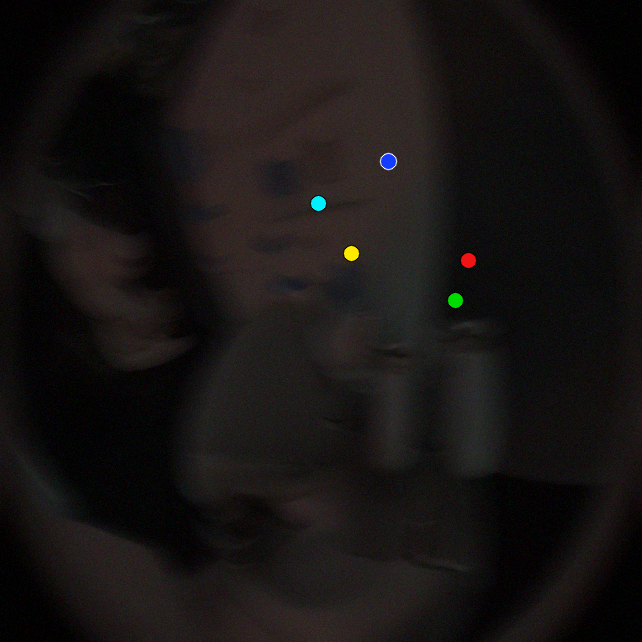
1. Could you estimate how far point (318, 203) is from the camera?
142 mm
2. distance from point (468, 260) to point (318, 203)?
125 mm
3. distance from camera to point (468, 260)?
107 mm
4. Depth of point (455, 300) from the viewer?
127 mm
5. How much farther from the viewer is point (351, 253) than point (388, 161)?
55 mm
